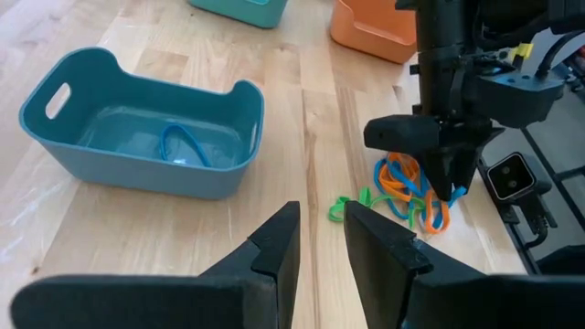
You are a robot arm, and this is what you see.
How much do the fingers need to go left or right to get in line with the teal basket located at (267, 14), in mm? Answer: 50 millimetres to the left
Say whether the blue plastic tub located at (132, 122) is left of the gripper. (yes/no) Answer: yes
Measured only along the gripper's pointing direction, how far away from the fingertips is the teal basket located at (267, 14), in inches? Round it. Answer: 14 inches
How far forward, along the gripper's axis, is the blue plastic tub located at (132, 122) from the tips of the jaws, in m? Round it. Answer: 0.17 metres
